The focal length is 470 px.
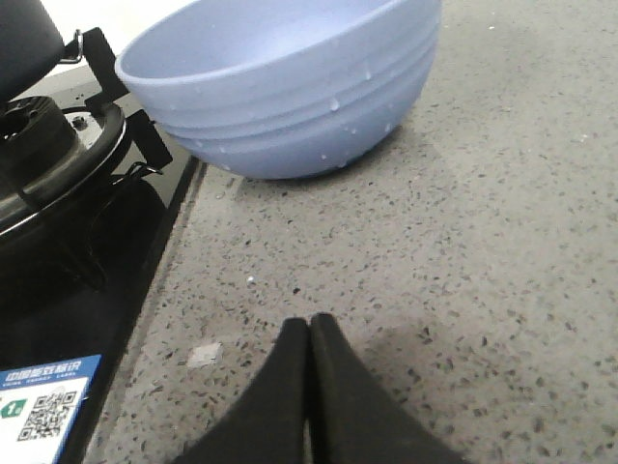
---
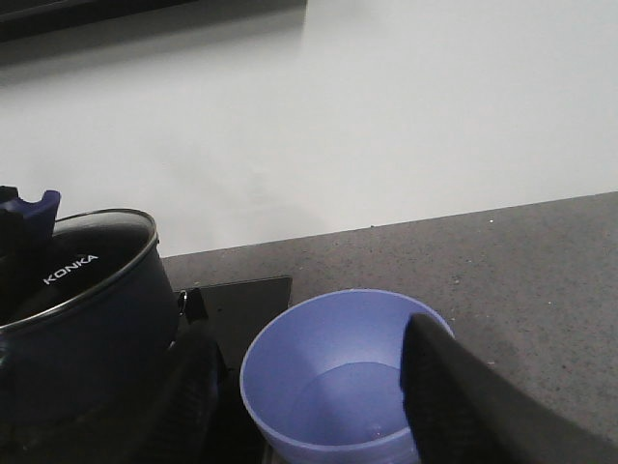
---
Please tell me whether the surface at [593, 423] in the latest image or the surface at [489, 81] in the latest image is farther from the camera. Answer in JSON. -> {"value": "surface at [489, 81] in the latest image"}
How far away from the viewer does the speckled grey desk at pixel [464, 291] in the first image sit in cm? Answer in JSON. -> {"value_cm": 15.3}
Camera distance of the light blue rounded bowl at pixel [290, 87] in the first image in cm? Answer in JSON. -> {"value_cm": 16.0}
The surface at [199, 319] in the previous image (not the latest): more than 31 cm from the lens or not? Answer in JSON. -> {"value": false}
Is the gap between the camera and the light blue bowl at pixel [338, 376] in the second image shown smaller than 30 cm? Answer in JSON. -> {"value": false}
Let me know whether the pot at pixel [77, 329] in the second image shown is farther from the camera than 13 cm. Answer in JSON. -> {"value": true}
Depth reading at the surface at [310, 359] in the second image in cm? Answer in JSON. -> {"value_cm": 39.0}
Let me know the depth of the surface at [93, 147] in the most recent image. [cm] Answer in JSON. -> {"value_cm": 60.8}
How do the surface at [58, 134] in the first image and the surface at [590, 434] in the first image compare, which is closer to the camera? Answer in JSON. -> {"value": "surface at [590, 434] in the first image"}
